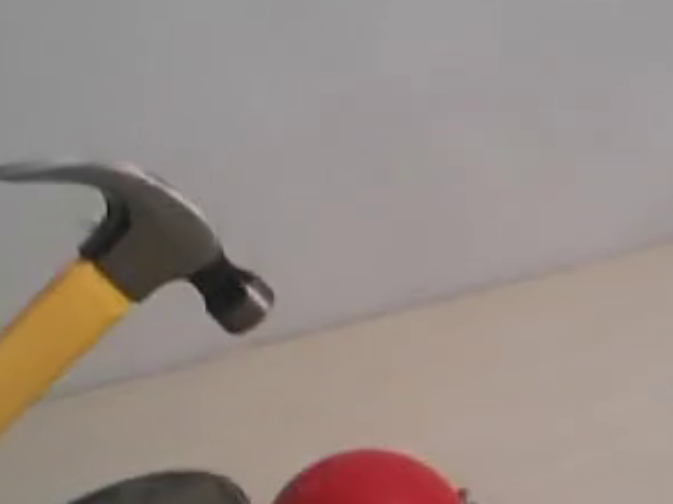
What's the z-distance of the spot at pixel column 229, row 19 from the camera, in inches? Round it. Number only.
28
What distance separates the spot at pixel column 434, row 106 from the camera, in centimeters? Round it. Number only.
70
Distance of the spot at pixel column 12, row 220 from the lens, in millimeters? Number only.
834
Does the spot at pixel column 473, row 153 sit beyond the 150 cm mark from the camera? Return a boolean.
False
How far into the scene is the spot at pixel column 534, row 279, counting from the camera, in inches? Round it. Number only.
29
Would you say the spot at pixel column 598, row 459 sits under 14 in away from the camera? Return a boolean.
False
